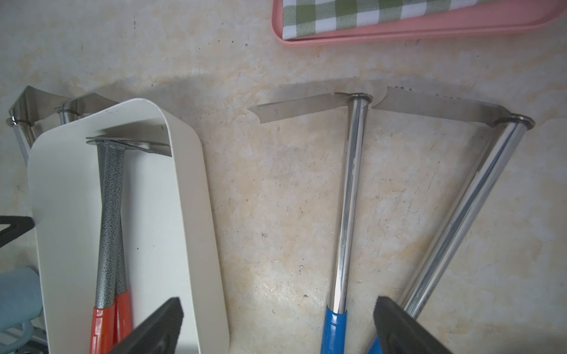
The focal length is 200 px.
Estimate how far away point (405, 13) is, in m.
0.223
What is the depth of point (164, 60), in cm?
32.3
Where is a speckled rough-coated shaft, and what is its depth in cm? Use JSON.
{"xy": [111, 224], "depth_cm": 29.9}
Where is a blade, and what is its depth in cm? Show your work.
Pixel: (404, 101)
Edges: (440, 117), (443, 96)
Size in pixels = √((443 - 440)² + (117 - 96)²) = 21 px
Real size ≈ 2.2 cm
Depth = focal length × real size / size in pixels = 200 × 2.2 / 21 = 21.0 cm
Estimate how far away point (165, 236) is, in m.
0.322
